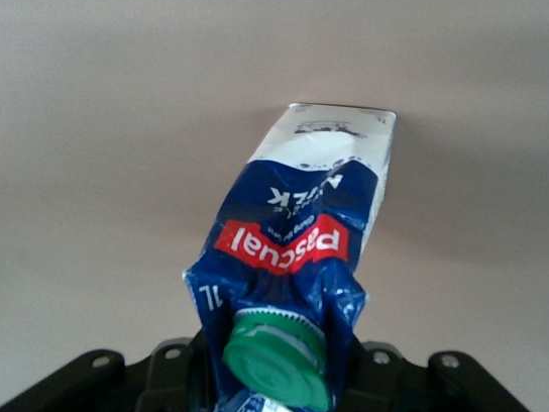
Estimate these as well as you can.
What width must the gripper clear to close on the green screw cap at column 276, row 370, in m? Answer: 0.027 metres
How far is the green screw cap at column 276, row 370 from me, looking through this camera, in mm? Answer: 103 millimetres
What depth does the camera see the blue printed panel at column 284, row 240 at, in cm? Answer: 12.7 centimetres
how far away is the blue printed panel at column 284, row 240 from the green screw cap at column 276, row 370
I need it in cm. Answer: 3.9 centimetres
